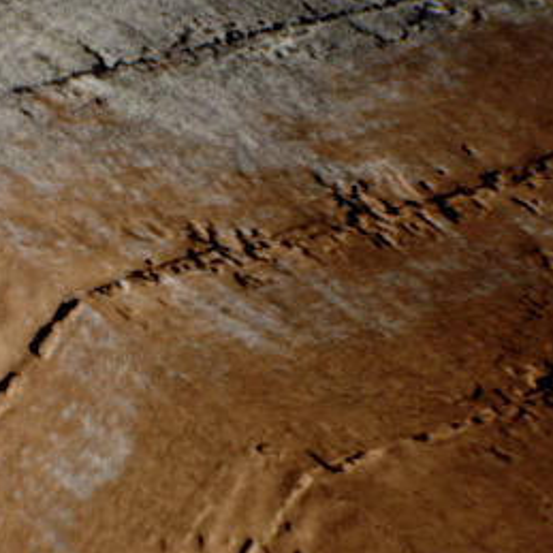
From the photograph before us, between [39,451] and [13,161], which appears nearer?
[39,451]

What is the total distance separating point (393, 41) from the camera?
1.00 m

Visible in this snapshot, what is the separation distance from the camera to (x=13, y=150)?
2.66ft

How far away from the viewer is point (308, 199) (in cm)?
90

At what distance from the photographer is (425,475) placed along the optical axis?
2.77ft

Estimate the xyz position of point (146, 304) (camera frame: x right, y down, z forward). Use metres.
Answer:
(-0.16, 0.03, 0.80)

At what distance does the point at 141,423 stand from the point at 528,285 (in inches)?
20.5

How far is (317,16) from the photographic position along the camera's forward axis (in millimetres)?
980

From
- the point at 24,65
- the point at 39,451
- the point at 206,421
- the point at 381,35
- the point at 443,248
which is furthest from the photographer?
the point at 381,35

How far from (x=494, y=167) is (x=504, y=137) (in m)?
0.05

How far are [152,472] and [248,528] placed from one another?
13cm

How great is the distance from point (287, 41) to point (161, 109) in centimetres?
20

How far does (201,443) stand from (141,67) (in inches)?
19.0

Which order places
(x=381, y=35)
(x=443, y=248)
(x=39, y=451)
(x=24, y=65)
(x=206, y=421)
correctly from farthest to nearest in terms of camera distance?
(x=381, y=35)
(x=443, y=248)
(x=24, y=65)
(x=206, y=421)
(x=39, y=451)

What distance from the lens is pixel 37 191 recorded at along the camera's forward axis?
804mm

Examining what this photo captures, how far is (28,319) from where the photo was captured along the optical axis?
76cm

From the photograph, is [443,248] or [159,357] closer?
[159,357]

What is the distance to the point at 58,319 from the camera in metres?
0.77

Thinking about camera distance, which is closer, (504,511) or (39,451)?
(39,451)

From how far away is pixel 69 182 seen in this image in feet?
2.69

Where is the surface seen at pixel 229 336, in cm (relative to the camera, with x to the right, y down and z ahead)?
(-6, 7, 82)

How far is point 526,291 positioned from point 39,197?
62cm

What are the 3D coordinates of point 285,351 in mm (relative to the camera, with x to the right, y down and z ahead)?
(4, 92, 837)
